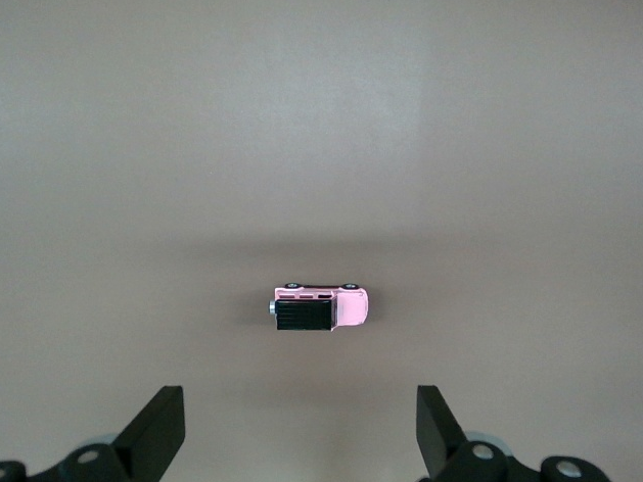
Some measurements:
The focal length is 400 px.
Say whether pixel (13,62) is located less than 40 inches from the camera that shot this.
Yes

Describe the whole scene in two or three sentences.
A small pink toy vehicle with a black roof sits alone on a plain greyish-beige surface. Two black gripper fingers reach in from the bottom left and bottom right corners, and nothing is held between them.

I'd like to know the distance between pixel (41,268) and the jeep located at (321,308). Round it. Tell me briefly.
Around 15 inches, point to point.

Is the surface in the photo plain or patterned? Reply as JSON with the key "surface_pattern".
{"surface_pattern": "plain"}

